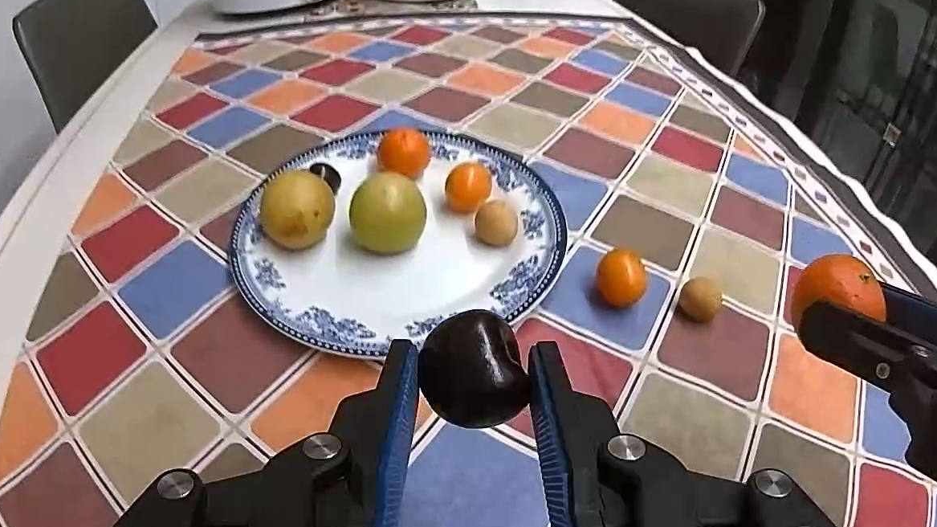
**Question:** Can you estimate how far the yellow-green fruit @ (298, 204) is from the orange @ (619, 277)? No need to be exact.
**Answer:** 191 millimeters

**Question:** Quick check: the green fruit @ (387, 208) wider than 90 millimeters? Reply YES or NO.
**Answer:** NO

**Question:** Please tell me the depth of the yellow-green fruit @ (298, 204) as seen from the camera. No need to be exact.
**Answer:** I'd estimate 279 millimeters.

